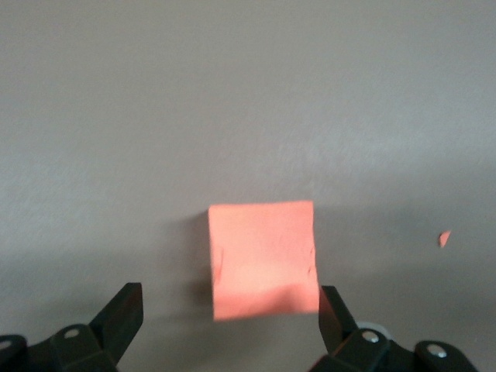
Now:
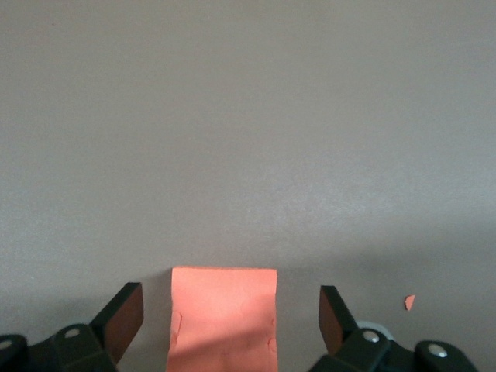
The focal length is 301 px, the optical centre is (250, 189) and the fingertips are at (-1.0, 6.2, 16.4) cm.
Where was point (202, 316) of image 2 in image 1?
[243, 250]
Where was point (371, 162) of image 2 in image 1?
[409, 95]
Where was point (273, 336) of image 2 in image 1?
[313, 266]
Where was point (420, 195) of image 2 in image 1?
[461, 130]
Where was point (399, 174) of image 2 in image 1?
[439, 108]
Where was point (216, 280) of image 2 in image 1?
[254, 212]
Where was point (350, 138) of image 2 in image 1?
[387, 70]
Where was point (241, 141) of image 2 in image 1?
[270, 77]
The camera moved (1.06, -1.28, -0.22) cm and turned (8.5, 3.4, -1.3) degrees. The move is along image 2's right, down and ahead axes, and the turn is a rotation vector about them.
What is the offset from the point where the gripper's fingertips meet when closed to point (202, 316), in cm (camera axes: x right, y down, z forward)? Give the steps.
Match in image 1: (243, 250)
Lens distortion: small
Without the rotation = (243, 250) rotated by (-8.5, -3.4, 1.3) degrees = (222, 298)
Shift in x = 222 - 202 = 20 px
Pixels from centre = 222 - 250 = -28 px
Depth = (focal length * move right - pixels from centre * move ahead) / shift = (301 * 1.06 - (-28) * (-0.22)) / 20 = (319.06 - 6.16) / 20 = 312.9 / 20 = 15.6 cm
Right of the camera = (x - centre x) * depth / focal length = (202 - 250) * 15.6 / 301 = -2.5 cm
Down from the camera = (y - centre y) * depth / focal length = (316 - 189) * 15.6 / 301 = 6.6 cm
From the fingertips = (right, down, depth) - fingertips = (-2.5, 6.6, 15.6) - (-1.0, 6.2, 16.4) = (-1.5, 0.4, -0.8) cm
Between the fingers? yes
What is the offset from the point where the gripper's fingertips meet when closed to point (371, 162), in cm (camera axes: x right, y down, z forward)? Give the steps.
Match in image 1: (409, 95)
Lens distortion: small
Without the rotation = (409, 95) rotated by (-8.5, -3.4, 1.3) degrees = (384, 147)
Shift in y = 147 - 162 = -15 px
Pixels from centre = 147 - 189 = -42 px
Depth = (focal length * move down - pixels from centre * move ahead) / shift = (301 * (-1.28) - (-42) * (-0.22)) / (-15) = (-385.28 - 9.24) / (-15) = -394.52 / (-15) = 26.3 cm
Right of the camera = (x - centre x) * depth / focal length = (371 - 250) * 26.3 / 301 = 10.6 cm
Down from the camera = (y - centre y) * depth / focal length = (162 - 189) * 26.3 / 301 = -2.4 cm
From the fingertips = (right, down, depth) - fingertips = (10.6, -2.4, 26.3) - (-1.0, 6.2, 16.4) = (11.6, -8.6, 9.9) cm
Between the fingers? no
